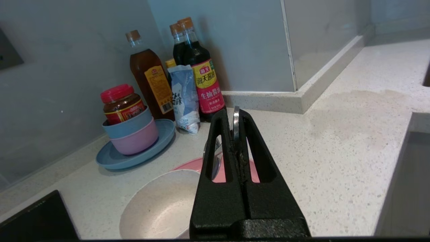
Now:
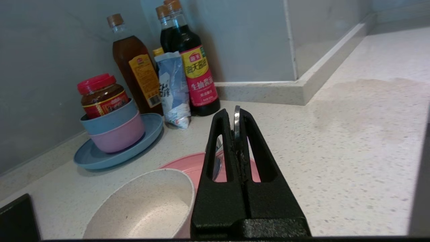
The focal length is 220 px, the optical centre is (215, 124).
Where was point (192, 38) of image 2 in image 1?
[203, 53]
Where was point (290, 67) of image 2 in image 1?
[290, 79]
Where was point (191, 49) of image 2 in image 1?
[201, 62]
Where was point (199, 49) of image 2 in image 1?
[208, 62]
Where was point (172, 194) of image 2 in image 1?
[187, 190]
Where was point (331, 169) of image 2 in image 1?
[321, 171]
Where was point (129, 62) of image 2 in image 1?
[145, 72]
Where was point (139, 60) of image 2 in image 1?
[153, 71]
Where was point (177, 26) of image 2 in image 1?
[189, 42]
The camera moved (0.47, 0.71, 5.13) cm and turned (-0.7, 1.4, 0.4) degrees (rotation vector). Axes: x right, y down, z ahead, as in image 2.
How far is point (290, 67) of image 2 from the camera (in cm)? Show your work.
Match in image 1: (290, 79)
Lens distortion: small
With the camera's turn undone = (290, 79) rotated by (0.7, -1.4, -0.4) degrees = (284, 76)
Disparity in y = 76 - 67 = 9 px, too small to triangulate
Depth by eye ~ 42.1 cm
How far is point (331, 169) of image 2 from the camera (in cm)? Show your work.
Match in image 1: (321, 171)
Lens distortion: small
With the camera's turn undone = (321, 171) rotated by (0.7, -1.4, -0.4) degrees = (315, 167)
Disparity in x = 315 - 331 = -16 px
Pixels from centre = 315 - 215 = 100 px
Depth = (focal length * move right - pixels from centre * move ahead) / disparity = (220 * 0.47 - 100 * 5.13) / (-16) = (103.4 - 513) / (-16) = -409.6 / (-16) = 25.6 cm
